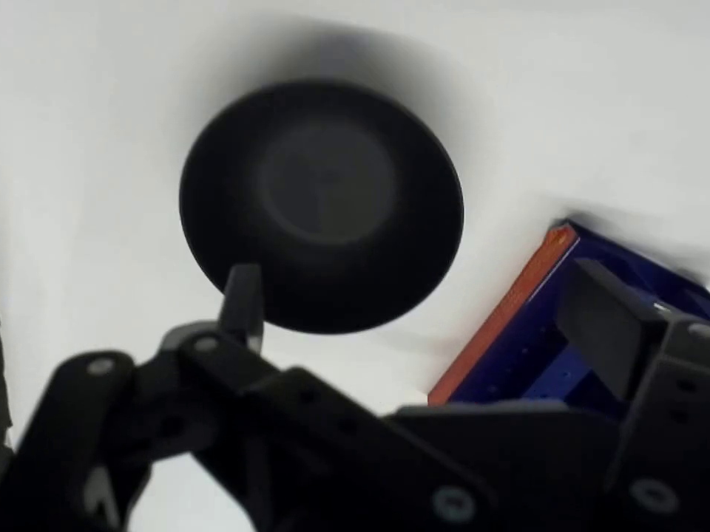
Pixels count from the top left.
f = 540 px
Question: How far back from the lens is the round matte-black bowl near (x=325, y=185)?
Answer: Looks like 0.389 m.

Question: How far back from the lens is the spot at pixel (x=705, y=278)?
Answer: Looks like 0.424 m.

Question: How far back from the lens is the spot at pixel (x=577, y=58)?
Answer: Looks like 0.355 m.

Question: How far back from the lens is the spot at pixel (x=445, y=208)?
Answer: Looks like 0.351 m.

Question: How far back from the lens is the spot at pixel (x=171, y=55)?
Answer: Looks like 0.360 m.

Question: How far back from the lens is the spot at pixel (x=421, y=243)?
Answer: Looks like 0.376 m.

